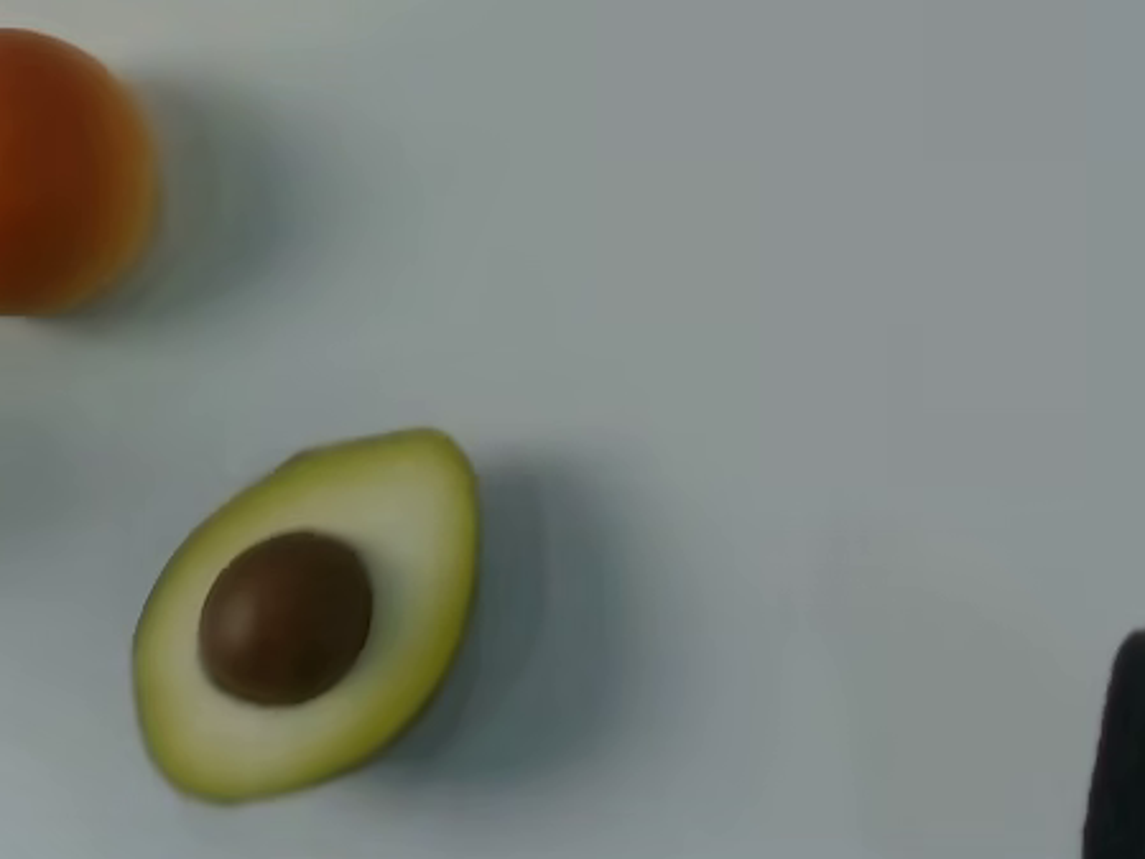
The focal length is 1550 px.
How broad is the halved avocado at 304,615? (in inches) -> 2.5 in
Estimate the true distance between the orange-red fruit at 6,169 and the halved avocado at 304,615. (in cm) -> About 11.4 cm.
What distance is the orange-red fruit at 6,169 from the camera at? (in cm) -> Roughly 33.4 cm from the viewpoint.
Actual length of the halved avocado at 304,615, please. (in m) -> 0.090 m, roughly.
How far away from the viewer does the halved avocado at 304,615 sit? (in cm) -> Close to 31.9 cm.
